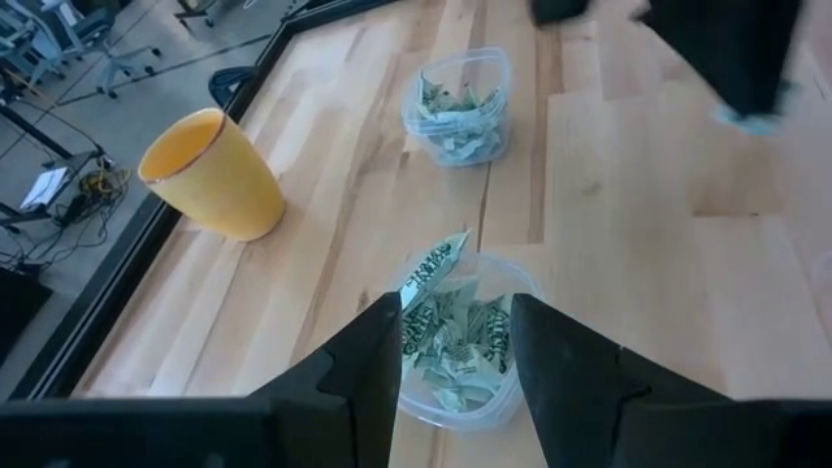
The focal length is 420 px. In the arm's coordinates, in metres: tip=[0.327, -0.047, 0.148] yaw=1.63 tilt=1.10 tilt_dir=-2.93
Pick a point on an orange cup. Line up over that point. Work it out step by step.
Orange cup: pixel (203, 169)
Spot straight below the gripper: (526, 457)
Error right in the image ≈ -0.202 m
Error up in the image ≈ 0.197 m
Image right, in the arm's axes = (cos(yaw), sin(yaw)) = (cos(1.63), sin(1.63)) = (-0.059, 0.998)
Image up, in the arm's axes = (-sin(yaw), cos(yaw)) = (-0.998, -0.059)
Move = error right * image right + error up * image up = -0.202 * (-0.059, 0.998) + 0.197 * (-0.998, -0.059) = (-0.185, -0.213) m
New position = tip + move = (0.327, -0.047) + (-0.185, -0.213) = (0.142, -0.260) m
Distance to move = sqrt((-0.185)^2 + (-0.213)^2) = 0.282 m
Already lined up (within 0.02 m)? 0.282 >= 0.02, so no
